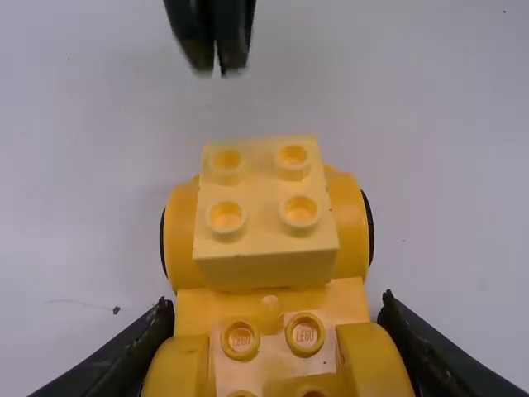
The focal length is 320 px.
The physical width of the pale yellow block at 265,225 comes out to 3.2 centimeters.
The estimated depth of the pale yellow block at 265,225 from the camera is 7.3 centimeters.
